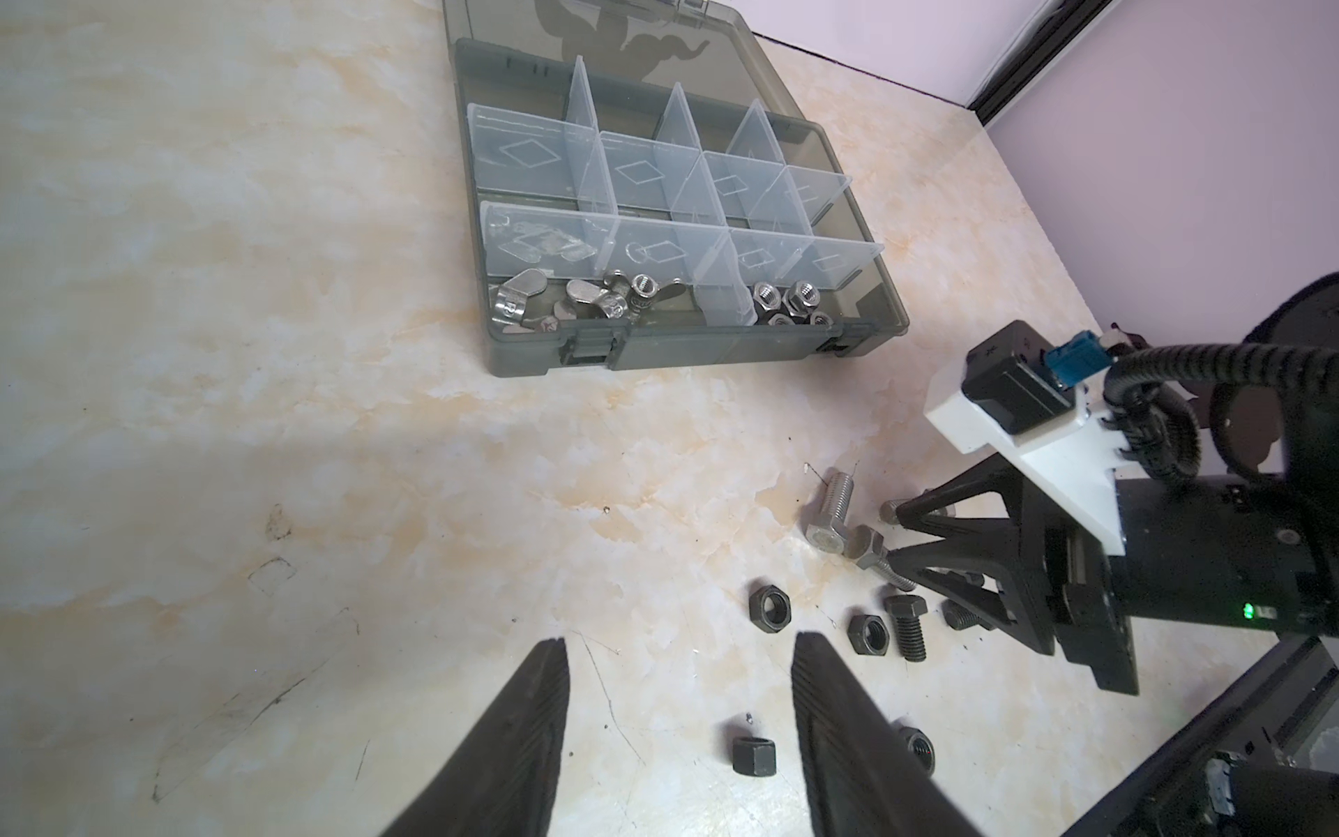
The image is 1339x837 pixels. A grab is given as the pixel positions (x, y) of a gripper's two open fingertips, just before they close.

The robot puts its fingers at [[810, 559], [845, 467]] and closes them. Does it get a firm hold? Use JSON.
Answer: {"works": true}

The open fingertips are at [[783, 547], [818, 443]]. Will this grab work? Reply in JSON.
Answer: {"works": false, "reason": "slips"}

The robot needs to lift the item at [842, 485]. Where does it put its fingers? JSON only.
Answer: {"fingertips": [[785, 544], [861, 479]]}

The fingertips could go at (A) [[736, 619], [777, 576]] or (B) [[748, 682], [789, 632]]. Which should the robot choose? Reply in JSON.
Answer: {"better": "A", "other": "slips"}

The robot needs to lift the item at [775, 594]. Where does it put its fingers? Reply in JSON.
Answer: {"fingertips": [[759, 566], [771, 655]]}

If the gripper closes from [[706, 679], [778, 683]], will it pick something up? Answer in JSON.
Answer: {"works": false, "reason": "misses"}

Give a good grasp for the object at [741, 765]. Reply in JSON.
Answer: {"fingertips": [[741, 709], [743, 799]]}

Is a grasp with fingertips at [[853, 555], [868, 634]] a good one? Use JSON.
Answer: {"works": false, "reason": "finger_hits_object"}

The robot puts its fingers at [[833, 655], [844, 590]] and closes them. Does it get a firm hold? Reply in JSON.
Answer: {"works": false, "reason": "slips"}

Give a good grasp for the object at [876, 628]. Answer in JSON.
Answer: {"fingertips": [[856, 593], [870, 677]]}

